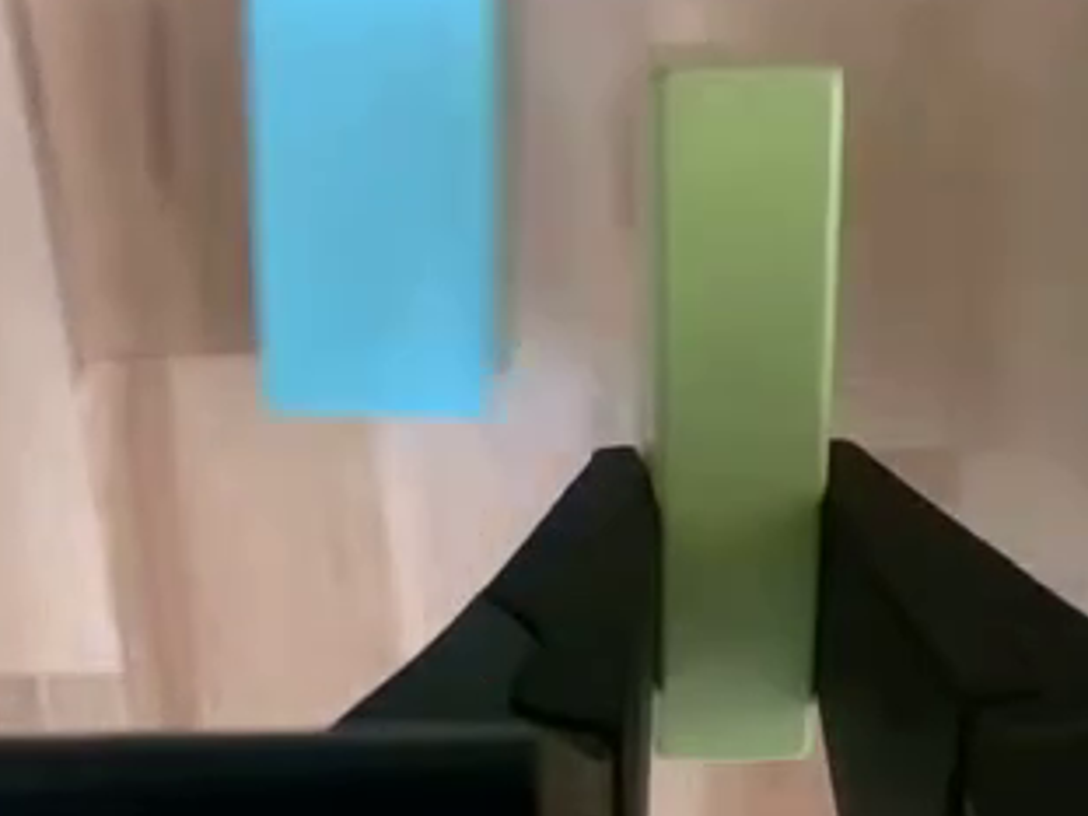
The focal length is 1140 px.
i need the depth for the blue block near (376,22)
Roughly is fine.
14 centimetres or so.
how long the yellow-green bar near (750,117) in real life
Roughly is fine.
About 6 centimetres, I think.
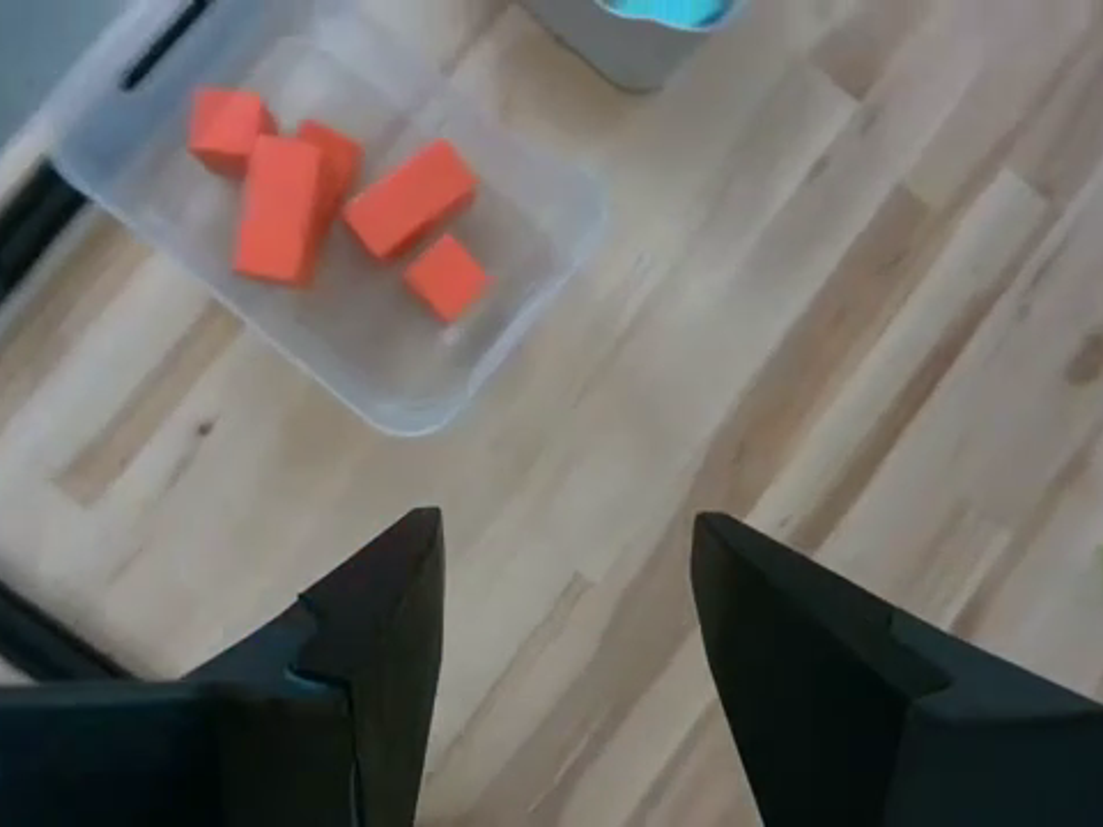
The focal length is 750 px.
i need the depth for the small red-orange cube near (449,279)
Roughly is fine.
35 centimetres or so.
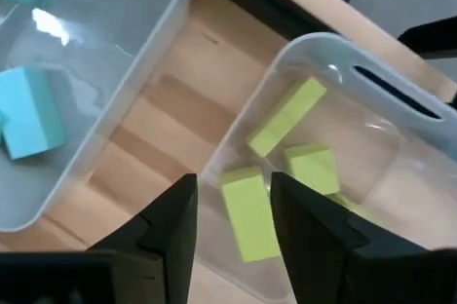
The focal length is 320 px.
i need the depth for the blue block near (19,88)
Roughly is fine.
22 centimetres or so.
